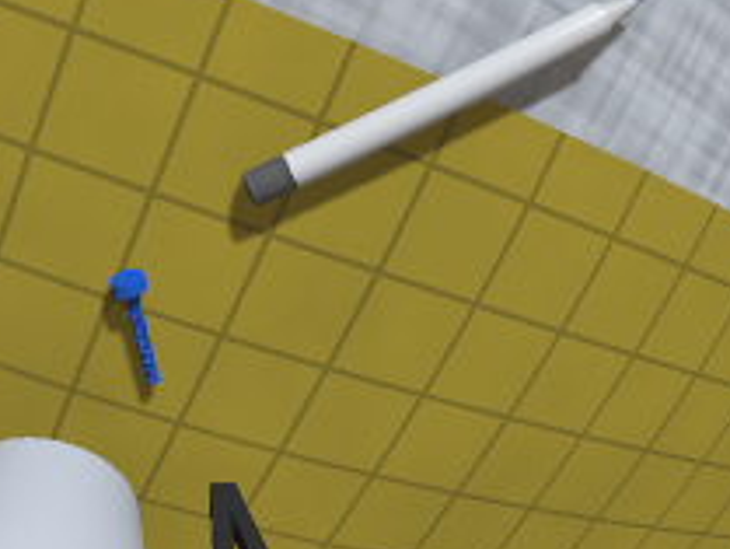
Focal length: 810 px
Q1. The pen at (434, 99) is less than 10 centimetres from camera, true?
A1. no

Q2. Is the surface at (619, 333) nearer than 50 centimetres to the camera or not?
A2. yes

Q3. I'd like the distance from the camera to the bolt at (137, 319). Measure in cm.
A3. 20.6 centimetres

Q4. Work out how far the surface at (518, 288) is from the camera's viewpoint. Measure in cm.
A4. 23.6 centimetres

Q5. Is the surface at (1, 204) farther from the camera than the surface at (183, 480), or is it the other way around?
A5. the surface at (183, 480)

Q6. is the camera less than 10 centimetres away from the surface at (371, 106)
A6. no

